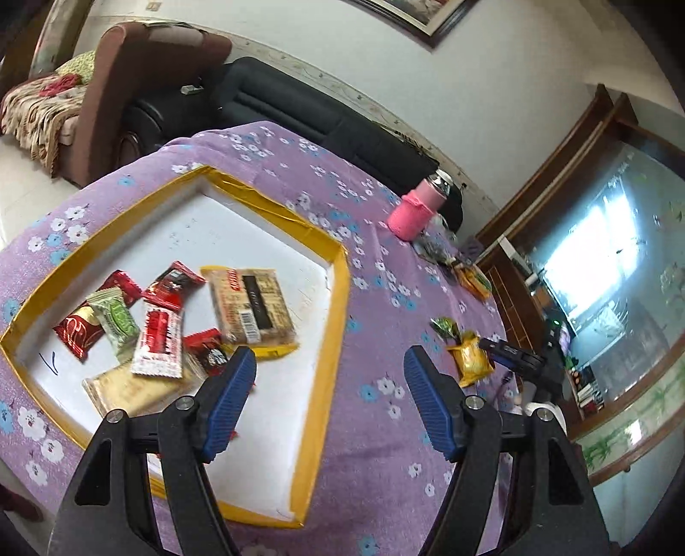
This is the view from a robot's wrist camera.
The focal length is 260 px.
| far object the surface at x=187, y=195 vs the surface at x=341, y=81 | surface at x=341, y=81 |
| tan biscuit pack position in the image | x=251, y=304 |
